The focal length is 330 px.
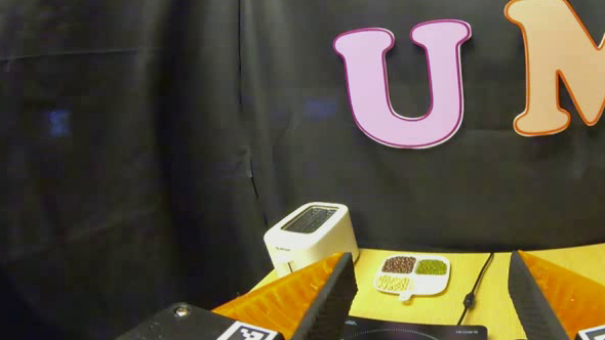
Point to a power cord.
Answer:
(480,273)

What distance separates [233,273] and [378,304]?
1.727 ft

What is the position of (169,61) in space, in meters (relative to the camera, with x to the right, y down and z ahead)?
(-0.348, -0.263, 0.726)

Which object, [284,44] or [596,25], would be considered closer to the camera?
[596,25]

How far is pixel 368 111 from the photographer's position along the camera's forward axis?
0.682 m

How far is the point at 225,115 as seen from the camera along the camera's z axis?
0.868 meters

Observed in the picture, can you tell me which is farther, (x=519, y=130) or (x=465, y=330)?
(x=519, y=130)

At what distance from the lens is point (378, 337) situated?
450mm

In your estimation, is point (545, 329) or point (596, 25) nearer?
point (545, 329)

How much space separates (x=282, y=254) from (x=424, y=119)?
412 mm

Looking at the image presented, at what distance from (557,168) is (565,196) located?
82 millimetres

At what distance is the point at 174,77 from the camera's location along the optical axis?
2.450ft

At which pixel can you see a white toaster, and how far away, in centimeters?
(308, 235), 63.0 centimeters

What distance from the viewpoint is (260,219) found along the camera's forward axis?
998mm

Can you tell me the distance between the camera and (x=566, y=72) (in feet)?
1.352

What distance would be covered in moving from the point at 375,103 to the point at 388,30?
179mm

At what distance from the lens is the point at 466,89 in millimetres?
543

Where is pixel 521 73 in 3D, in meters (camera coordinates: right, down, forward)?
(0.389, -0.196, 0.471)

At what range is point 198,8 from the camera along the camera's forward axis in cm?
73.0
